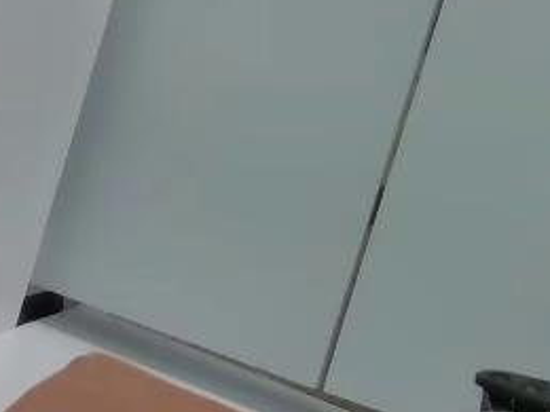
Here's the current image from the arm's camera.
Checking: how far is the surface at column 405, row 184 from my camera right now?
130 cm or so.
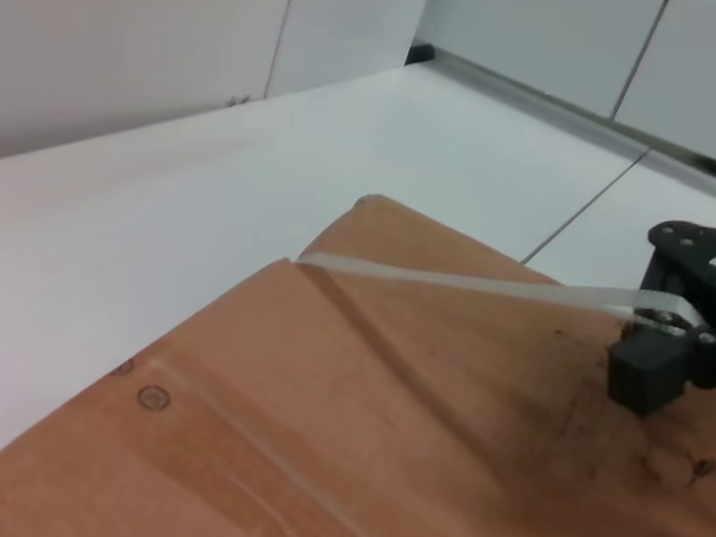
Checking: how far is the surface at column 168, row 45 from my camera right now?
84 cm or so.
